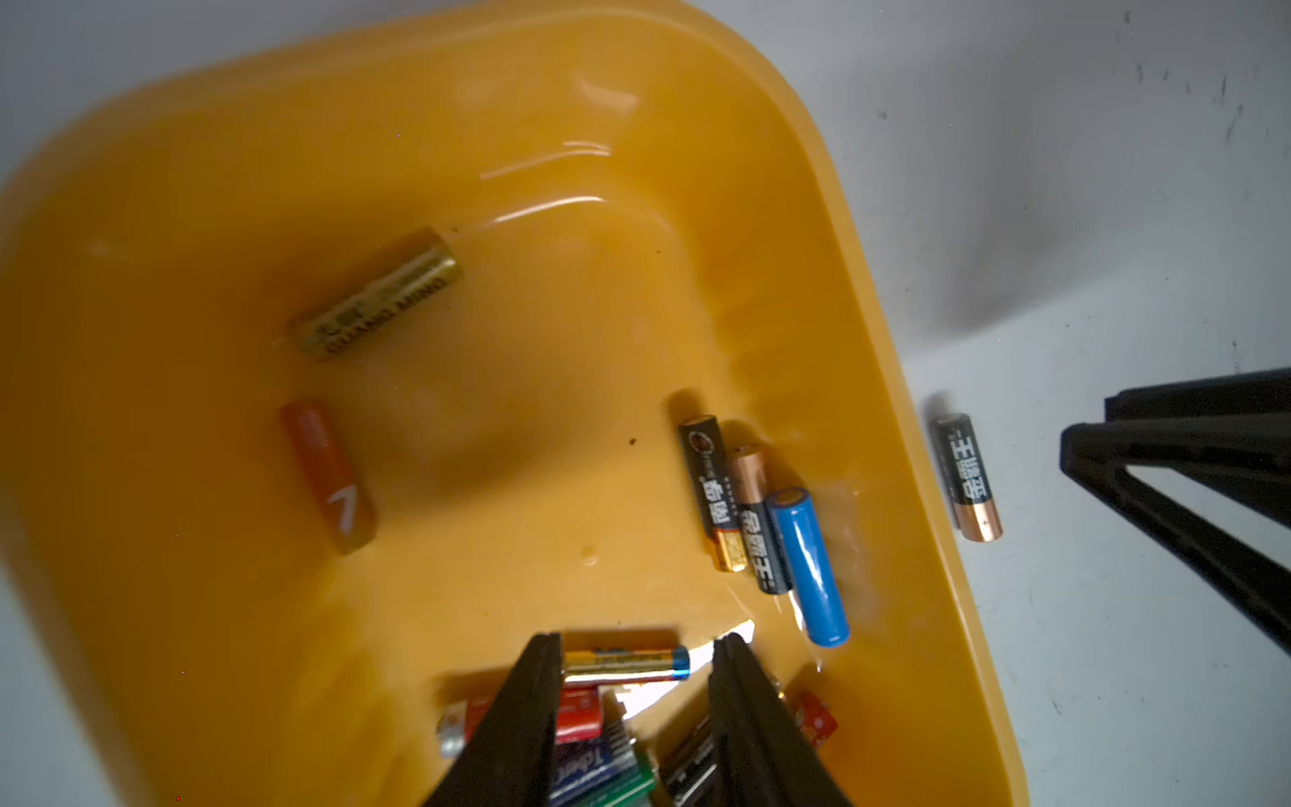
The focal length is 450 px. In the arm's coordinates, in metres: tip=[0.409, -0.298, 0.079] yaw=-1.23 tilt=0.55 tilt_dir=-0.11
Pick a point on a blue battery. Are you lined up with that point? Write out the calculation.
Blue battery: pixel (791, 506)
Where the gripper would land: (593, 558)
Offset right in the image ≈ 0.060 m
Offset up in the image ≈ 0.018 m
Image right, in the arm's axes = (cos(yaw), sin(yaw)) = (cos(-1.23), sin(-1.23)) = (0.334, -0.942)
Image up, in the arm's axes = (-sin(yaw), cos(yaw)) = (0.942, 0.334)
Move = offset right × image right + offset up × image up = 0.060 × (0.334, -0.942) + 0.018 × (0.942, 0.334) = (0.037, -0.051) m
Target = tip + move = (0.409, -0.298) + (0.037, -0.051) = (0.446, -0.349) m
Distance to move = √(0.037² + (-0.051)²) = 0.063 m
Lined up (within 0.02 m)? 0.063 ≥ 0.02, so no
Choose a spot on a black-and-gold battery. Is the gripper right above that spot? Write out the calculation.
Black-and-gold battery: pixel (952, 427)
Where the gripper would land: (593, 558)
Offset right in the image ≈ 0.143 m
Offset up in the image ≈ 0.039 m
Image right, in the arm's axes = (cos(yaw), sin(yaw)) = (cos(-1.23), sin(-1.23)) = (0.334, -0.942)
Image up, in the arm's axes = (-sin(yaw), cos(yaw)) = (0.942, 0.334)
Move = offset right × image right + offset up × image up = 0.143 × (0.334, -0.942) + 0.039 × (0.942, 0.334) = (0.084, -0.122) m
Target = tip + move = (0.409, -0.298) + (0.084, -0.122) = (0.493, -0.420) m
Distance to move = √(0.084² + (-0.122)²) = 0.148 m
Lined up (within 0.02 m)? 0.148 ≥ 0.02, so no
